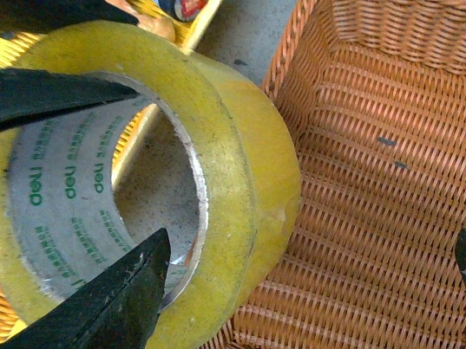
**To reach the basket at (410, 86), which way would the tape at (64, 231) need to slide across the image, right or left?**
right

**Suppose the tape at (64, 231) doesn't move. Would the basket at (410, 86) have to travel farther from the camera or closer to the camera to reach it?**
closer

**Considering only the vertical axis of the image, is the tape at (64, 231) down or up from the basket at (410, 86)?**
down

